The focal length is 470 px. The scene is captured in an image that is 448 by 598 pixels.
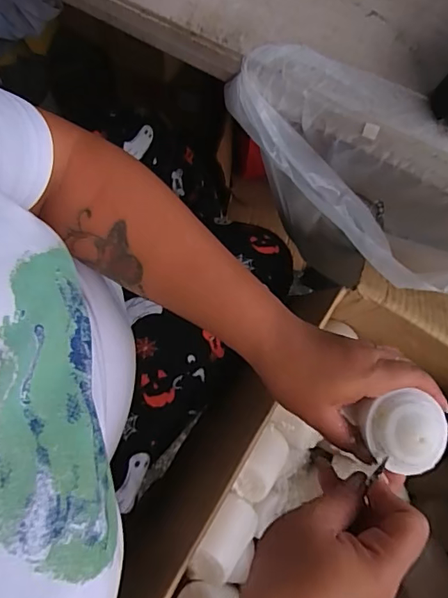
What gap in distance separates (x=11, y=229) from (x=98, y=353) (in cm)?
16.3

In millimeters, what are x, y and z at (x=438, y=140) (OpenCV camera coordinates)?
(178, -138, 382)

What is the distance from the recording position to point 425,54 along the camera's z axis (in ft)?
1.329

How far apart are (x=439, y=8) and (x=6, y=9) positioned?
2.368 ft

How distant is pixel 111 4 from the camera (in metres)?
0.412

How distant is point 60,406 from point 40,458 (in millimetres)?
26

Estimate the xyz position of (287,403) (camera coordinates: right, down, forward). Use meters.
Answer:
(0.043, 0.066, 0.352)

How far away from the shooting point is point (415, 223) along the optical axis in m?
0.559

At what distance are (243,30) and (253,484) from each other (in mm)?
448

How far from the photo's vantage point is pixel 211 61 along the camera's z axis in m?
0.413

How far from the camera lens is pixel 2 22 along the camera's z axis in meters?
0.743

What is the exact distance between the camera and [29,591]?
8.41 inches

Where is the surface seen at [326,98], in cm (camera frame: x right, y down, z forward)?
(9.0, -18.1, 38.9)

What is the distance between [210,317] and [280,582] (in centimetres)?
15.1

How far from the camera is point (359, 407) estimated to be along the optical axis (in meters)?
0.372

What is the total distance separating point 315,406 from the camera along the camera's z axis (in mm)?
346

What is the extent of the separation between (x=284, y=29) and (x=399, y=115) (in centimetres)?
13.1

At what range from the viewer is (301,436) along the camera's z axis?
22.61 inches
